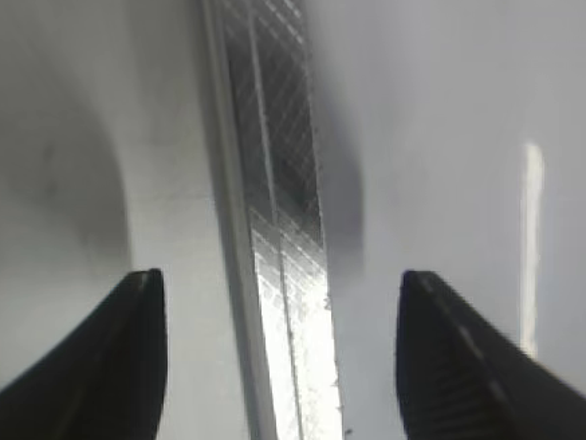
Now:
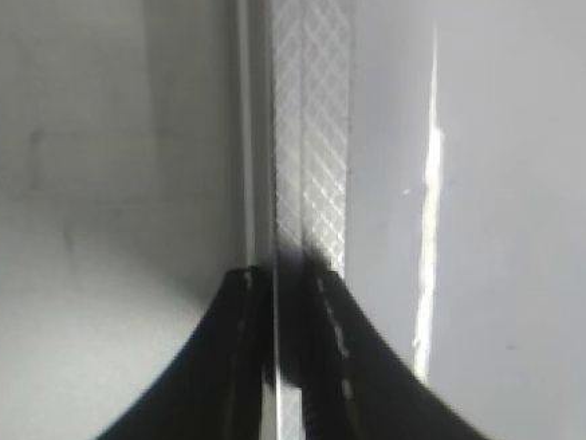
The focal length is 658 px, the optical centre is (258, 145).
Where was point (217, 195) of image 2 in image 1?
[207, 193]
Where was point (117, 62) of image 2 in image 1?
[110, 82]
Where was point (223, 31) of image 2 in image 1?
[199, 51]
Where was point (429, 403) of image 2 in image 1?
on the gripper
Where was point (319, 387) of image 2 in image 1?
on the gripper
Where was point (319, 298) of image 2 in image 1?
on the gripper
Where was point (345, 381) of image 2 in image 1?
on the gripper
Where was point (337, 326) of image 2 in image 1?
on the gripper
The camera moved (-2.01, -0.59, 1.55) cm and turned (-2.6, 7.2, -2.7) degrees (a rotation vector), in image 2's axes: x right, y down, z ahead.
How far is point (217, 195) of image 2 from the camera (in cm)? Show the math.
Match in image 1: (207, 193)
Lens distortion: small
With the camera's turn undone = (207, 193) rotated by (2.6, -7.2, 2.7) degrees = (121, 159)
Shift in x = 121 - 217 = -96 px
Pixels from centre = 121 - 258 = -137 px
Depth = (focal length * move right - pixels from centre * move ahead) / shift = (658 * (-2.01) - (-137) * 1.55) / (-96) = (-1322.58 - (-212.35)) / (-96) = -1110.23 / (-96) = 11.6 cm
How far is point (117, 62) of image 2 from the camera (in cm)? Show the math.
Match in image 1: (110, 82)
Lens distortion: small
With the camera's turn undone = (110, 82) rotated by (2.6, -7.2, 2.7) degrees = (23, 40)
Shift in x = 23 - 117 = -94 px
Pixels from centre = 23 - 258 = -235 px
Depth = (focal length * move right - pixels from centre * move ahead) / shift = (658 * (-2.01) - (-235) * 1.55) / (-94) = (-1322.58 - (-364.25)) / (-94) = -958.33 / (-94) = 10.2 cm
